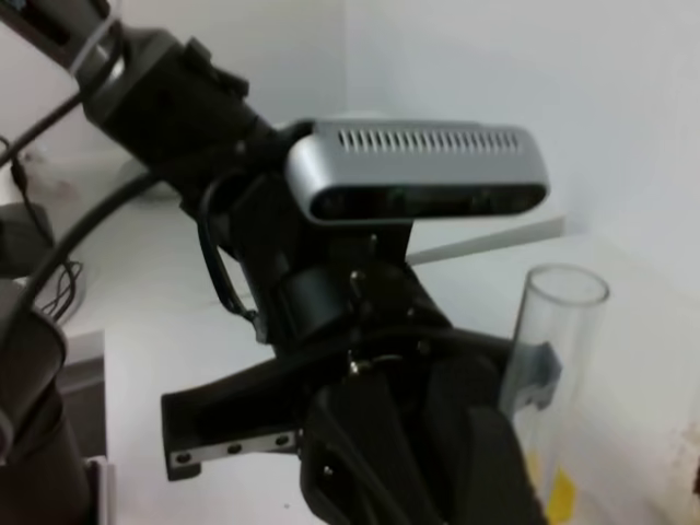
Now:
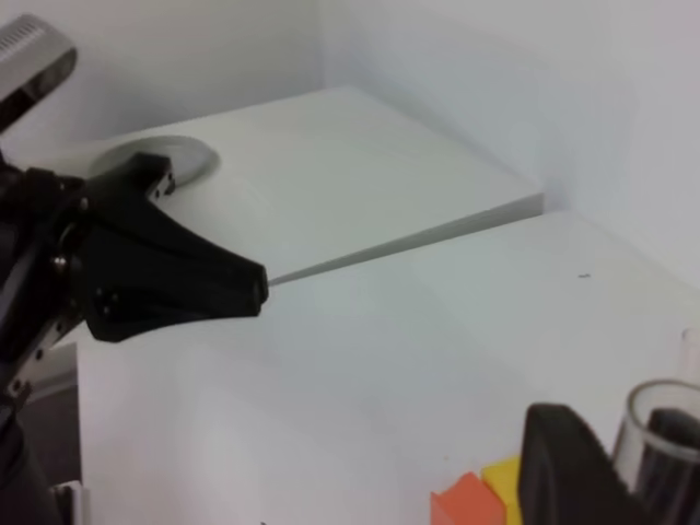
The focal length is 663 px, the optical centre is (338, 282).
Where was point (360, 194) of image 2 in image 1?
hidden
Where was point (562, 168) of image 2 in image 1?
[584, 192]
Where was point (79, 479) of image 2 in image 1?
[105, 455]
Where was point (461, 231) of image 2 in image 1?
[481, 247]
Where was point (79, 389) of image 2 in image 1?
[105, 373]
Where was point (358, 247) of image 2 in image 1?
hidden
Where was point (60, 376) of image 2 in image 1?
[86, 365]
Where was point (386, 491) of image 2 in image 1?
hidden
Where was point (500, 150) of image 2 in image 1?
hidden
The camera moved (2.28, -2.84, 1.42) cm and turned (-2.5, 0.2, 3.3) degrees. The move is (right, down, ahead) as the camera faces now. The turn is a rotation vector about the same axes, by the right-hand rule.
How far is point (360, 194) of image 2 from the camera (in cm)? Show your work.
In image 1: hidden, so can't triangulate
Depth ≈ 93.7 cm
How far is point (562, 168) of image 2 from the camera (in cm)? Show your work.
In image 1: (584, 192)
Lens distortion: small
Corrected for the turn = (584, 192) rotated by (2.5, -0.2, -3.3) degrees = (577, 148)
Parallax in y = 148 - 168 = -20 px
Pixels from centre = 148 - 282 = -134 px
Depth = (focal length × move down - pixels from centre × move ahead) / parallax = (663 × (-2.84) - (-134) × 1.42) / (-20) = (-1882.92 - (-190.28)) / (-20) = -1692.64 / (-20) = 84.6 cm
